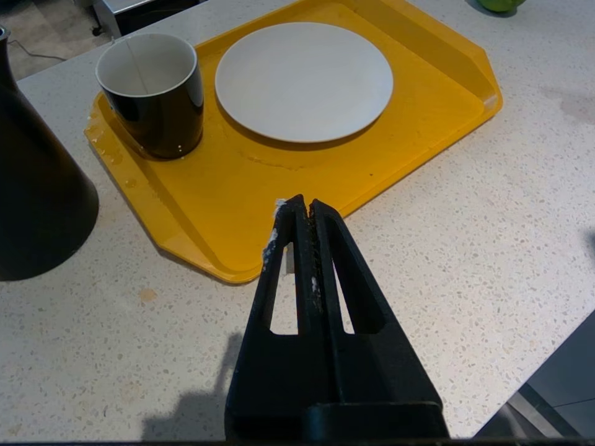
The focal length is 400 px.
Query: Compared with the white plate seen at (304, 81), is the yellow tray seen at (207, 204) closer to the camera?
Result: yes
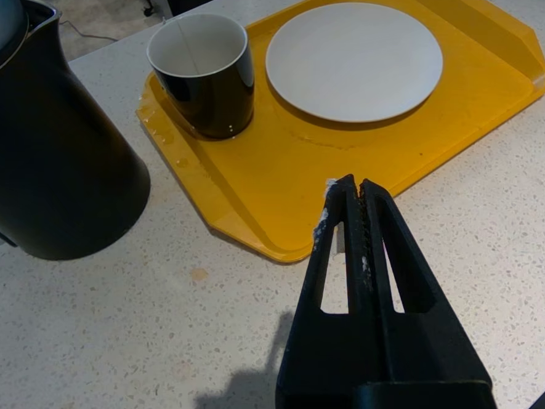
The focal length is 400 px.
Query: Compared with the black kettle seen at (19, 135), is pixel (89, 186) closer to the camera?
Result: no
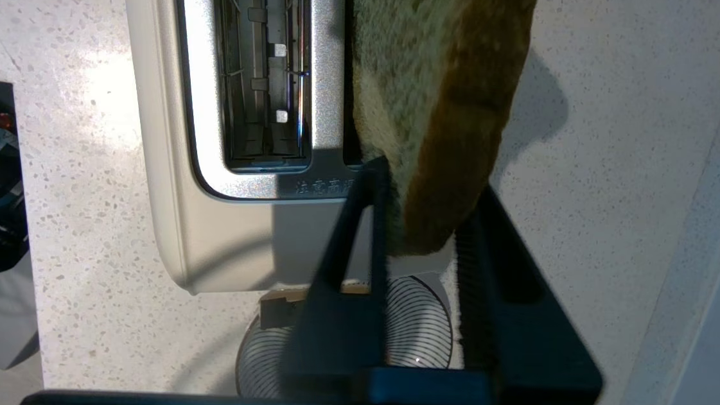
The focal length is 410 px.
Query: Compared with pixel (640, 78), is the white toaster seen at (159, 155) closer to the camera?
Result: yes
